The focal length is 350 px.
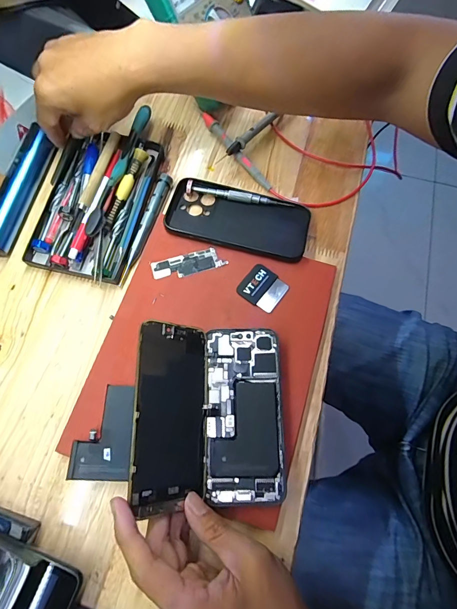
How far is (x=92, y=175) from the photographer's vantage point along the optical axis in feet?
1.167

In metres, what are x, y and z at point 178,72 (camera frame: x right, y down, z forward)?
(-0.043, -0.200, 0.299)

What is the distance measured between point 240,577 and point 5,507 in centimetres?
20.2

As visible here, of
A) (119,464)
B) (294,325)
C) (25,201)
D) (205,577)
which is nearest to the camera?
(205,577)

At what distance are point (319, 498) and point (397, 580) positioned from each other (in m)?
0.108

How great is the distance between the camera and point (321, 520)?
40.9cm

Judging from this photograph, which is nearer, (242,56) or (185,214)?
(242,56)

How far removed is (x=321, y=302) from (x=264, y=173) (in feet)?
0.563

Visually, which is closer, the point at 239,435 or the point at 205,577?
the point at 205,577

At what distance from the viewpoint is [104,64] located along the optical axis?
0.980 feet

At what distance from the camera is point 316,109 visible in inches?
13.23

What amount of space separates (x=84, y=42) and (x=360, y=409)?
541 millimetres

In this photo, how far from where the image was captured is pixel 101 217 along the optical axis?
0.342m

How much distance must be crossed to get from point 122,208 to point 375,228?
107.0 centimetres

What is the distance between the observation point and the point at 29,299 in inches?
13.63

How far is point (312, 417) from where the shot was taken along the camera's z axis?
316 millimetres

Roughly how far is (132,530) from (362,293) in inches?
48.77

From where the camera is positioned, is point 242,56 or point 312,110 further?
point 312,110

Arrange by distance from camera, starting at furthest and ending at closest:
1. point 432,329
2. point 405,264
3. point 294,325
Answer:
point 405,264 → point 432,329 → point 294,325

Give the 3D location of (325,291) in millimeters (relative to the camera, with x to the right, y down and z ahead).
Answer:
(97, -13, 348)

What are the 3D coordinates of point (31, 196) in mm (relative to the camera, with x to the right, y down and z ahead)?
(-213, -117, 374)

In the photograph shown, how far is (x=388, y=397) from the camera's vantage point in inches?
18.67

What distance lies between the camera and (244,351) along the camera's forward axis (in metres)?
0.314
